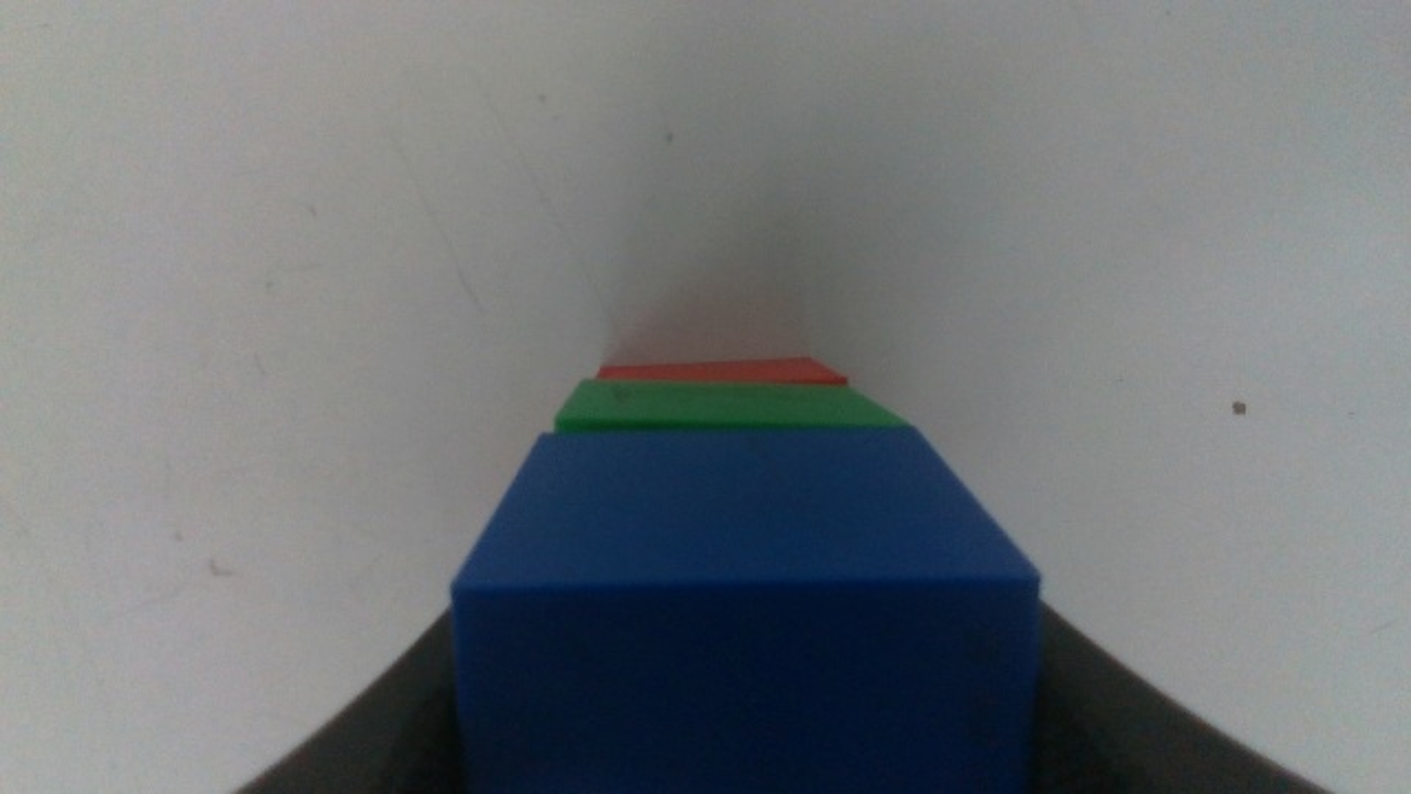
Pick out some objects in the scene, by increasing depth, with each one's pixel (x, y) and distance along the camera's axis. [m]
1. green block: [596, 404]; 0.192 m
2. red block: [783, 369]; 0.227 m

